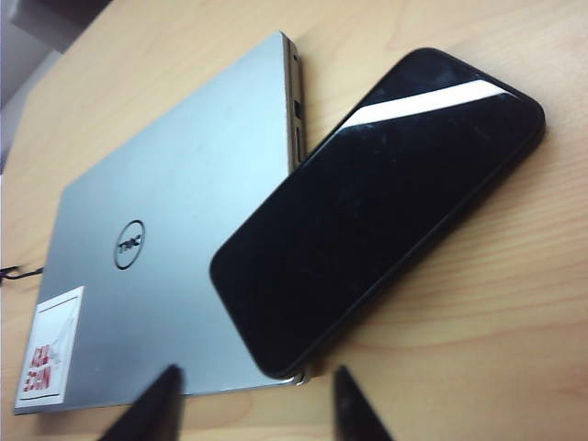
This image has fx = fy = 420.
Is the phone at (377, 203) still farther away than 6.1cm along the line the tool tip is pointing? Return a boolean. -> true
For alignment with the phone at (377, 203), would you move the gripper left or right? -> With respect to the fingers, the phone at (377, 203) is located on the right.
